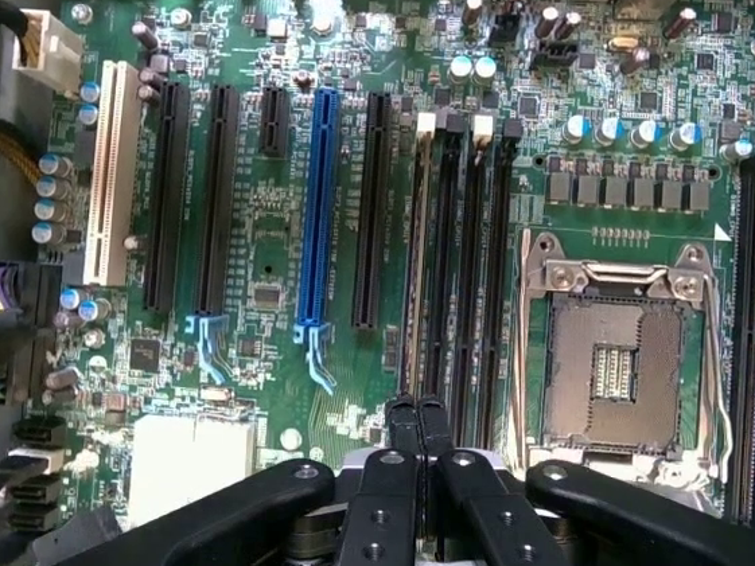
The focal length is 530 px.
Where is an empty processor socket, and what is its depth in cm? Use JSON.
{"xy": [618, 365], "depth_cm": 19.8}
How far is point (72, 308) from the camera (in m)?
0.205
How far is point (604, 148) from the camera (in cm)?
20.3
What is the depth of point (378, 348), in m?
0.205
